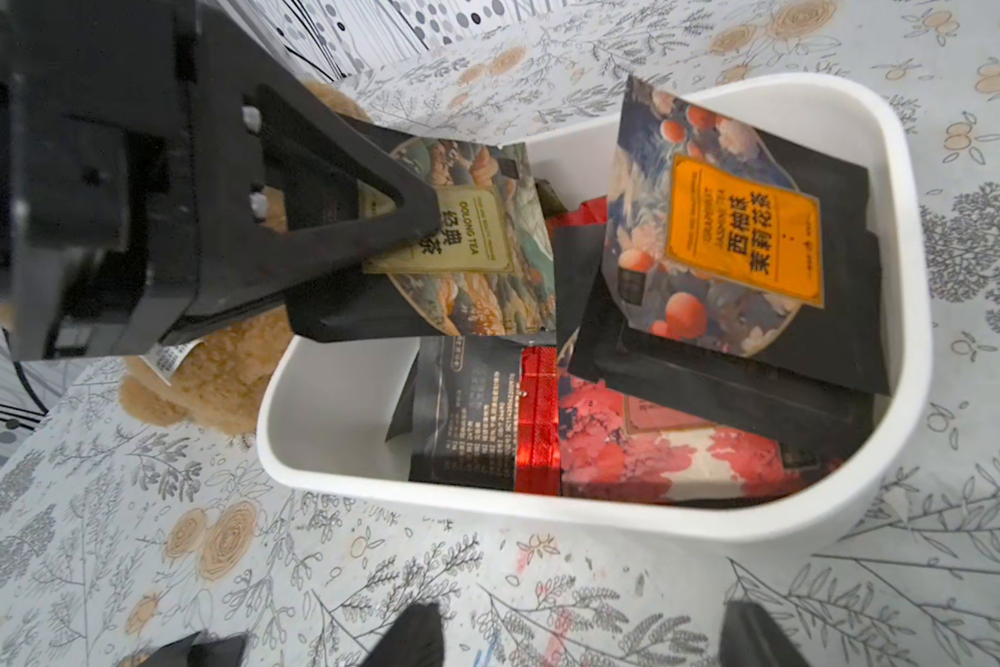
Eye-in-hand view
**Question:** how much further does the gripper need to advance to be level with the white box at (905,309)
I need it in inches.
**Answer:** 2.2 in in the pointing direction.

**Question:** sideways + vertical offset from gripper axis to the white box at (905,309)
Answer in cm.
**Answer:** Shift 7.7 cm right and 3.2 cm up.

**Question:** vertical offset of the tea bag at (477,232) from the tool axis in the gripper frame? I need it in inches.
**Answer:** Move 1.1 in up.

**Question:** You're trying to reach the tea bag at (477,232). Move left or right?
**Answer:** Left, that's it.

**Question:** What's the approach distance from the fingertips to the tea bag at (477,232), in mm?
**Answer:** 122 mm forward.

